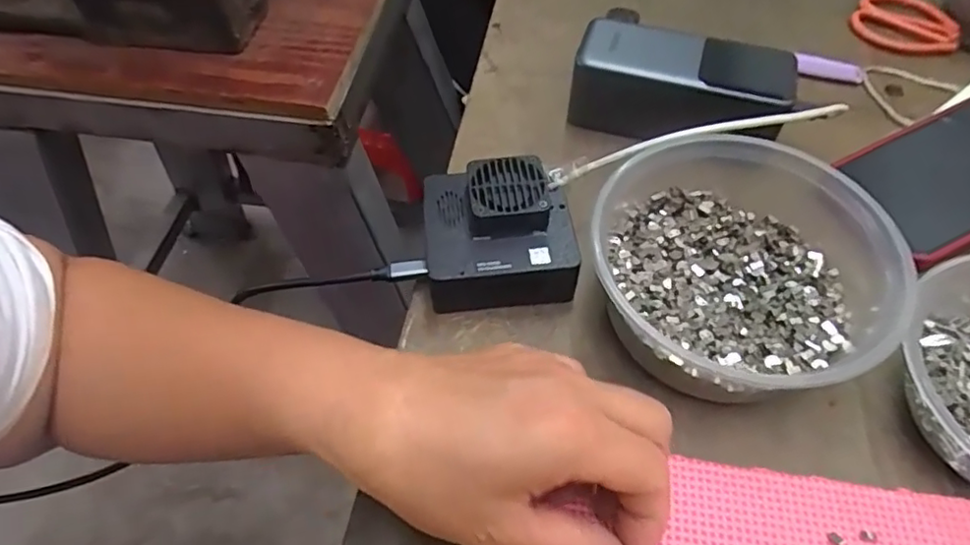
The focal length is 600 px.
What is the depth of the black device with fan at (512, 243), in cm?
32.4
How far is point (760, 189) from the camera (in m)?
0.268
